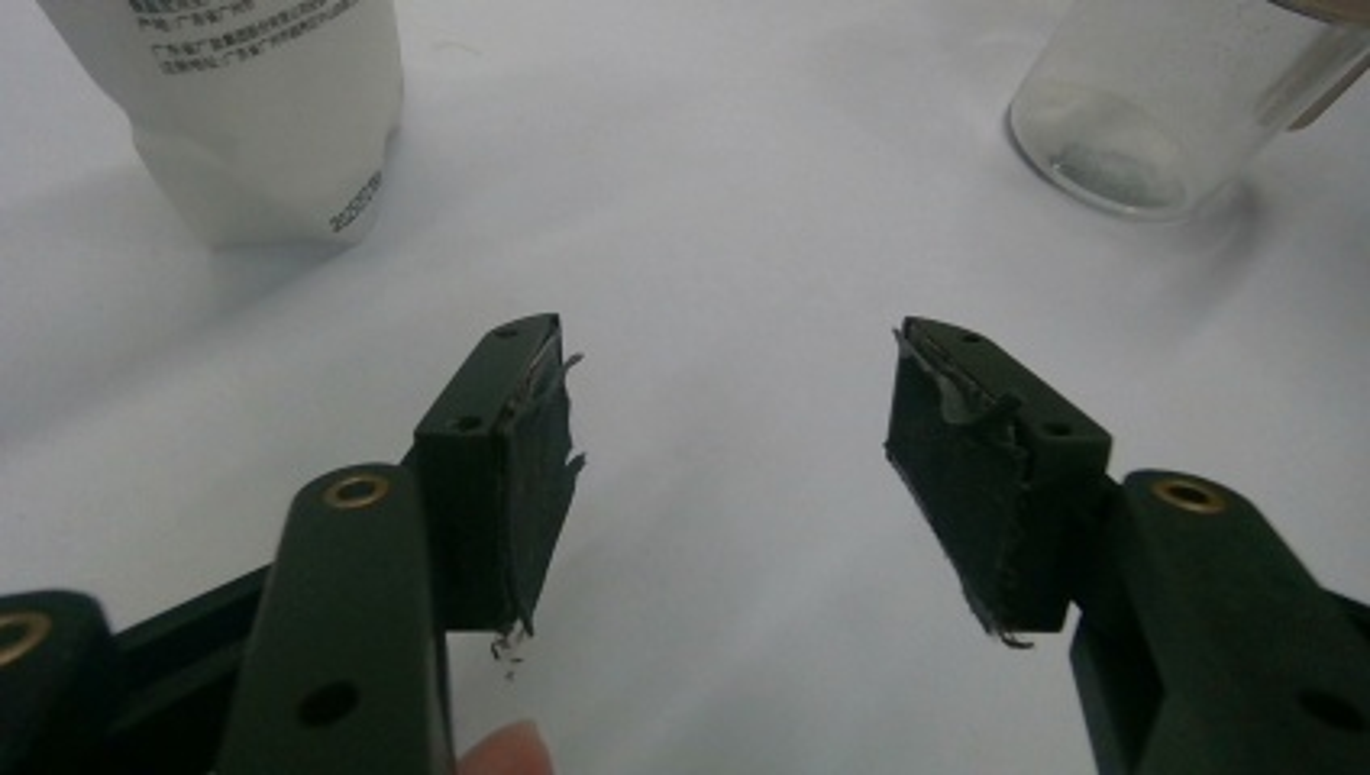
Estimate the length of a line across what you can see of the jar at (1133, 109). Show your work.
Physical span ≈ 11.6 cm
Opposite edges: (1009, 109), (1323, 109)
Span in the image = 1323 − 1009 = 314 px
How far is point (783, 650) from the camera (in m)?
0.140
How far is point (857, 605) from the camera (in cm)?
14.9
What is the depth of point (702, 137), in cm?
23.0
